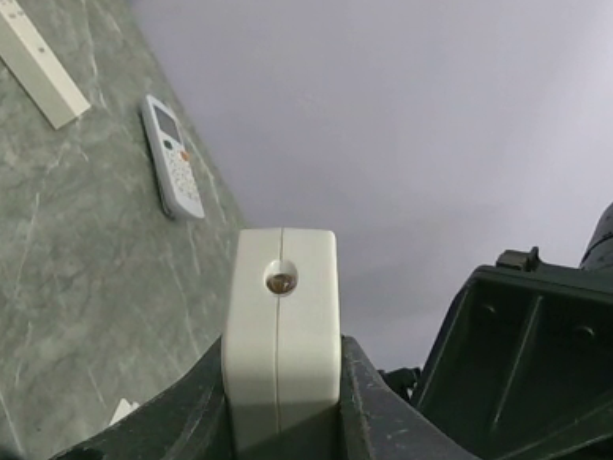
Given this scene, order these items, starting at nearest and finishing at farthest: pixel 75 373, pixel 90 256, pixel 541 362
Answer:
pixel 541 362 → pixel 75 373 → pixel 90 256

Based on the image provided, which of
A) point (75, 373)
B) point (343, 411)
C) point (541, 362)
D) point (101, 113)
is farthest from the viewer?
point (101, 113)

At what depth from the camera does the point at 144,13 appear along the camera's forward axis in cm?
77.7

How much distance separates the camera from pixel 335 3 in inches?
29.21

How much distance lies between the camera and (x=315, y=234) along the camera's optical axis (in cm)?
11.7

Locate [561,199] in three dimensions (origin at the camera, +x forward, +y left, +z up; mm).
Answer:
(765, -318, 37)

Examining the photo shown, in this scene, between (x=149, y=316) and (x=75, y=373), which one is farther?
(x=149, y=316)

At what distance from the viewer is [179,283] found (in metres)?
0.566

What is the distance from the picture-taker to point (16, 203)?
0.418m

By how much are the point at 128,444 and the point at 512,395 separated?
12.4cm

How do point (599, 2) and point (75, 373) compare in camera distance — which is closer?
point (75, 373)

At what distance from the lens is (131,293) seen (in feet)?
1.610

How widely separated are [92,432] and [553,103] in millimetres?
624

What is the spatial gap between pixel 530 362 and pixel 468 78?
61.8cm

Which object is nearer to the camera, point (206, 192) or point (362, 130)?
point (206, 192)

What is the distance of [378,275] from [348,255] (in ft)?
0.160

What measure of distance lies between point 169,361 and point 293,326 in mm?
418

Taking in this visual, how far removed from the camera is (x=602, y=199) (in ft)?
2.493

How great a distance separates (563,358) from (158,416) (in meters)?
0.132

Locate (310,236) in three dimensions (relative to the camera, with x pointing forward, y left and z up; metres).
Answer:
(0.117, -0.001, -0.001)

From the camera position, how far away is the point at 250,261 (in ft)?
0.371

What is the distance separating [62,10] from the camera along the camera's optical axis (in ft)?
1.956

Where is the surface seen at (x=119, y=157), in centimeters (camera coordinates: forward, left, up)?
(57.0, 17.0, 6.5)
